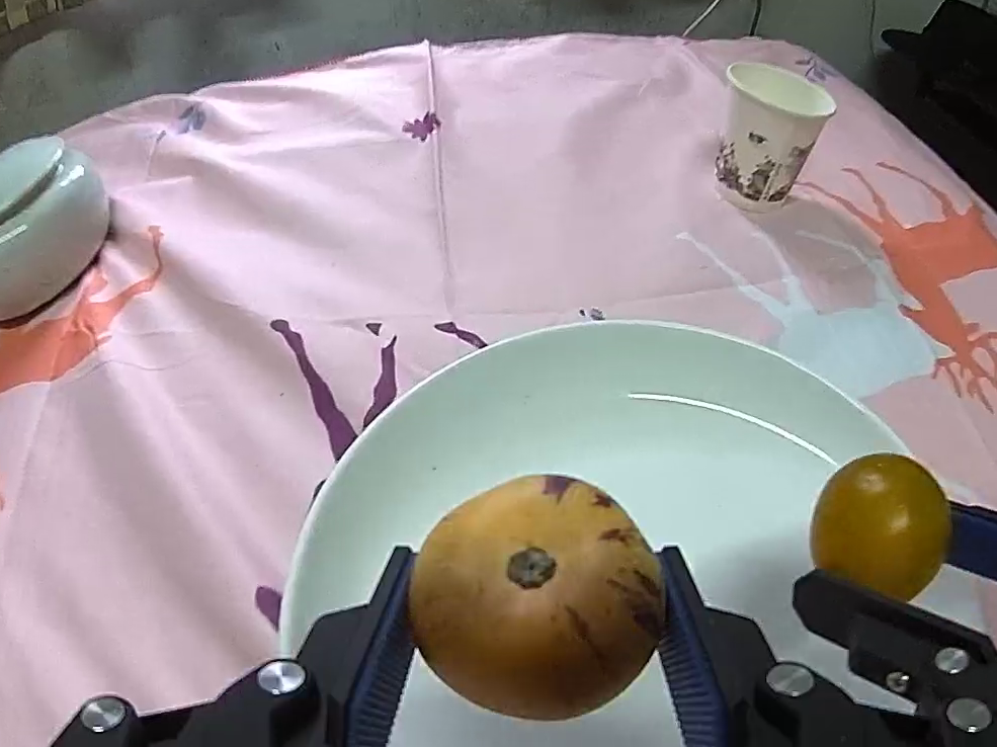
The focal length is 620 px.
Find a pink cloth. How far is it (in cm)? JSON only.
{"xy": [534, 185], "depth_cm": 38.6}
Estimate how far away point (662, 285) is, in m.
0.334
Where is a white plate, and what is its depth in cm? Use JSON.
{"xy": [615, 388], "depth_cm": 26.7}
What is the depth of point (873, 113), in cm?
47.2
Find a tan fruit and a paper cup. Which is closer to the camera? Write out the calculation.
Tan fruit: pixel (536, 595), depth ≈ 9.9 cm
Paper cup: pixel (772, 137), depth ≈ 33.4 cm
Depths: 9.9 < 33.4
Closer to the camera: tan fruit
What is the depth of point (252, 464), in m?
0.259
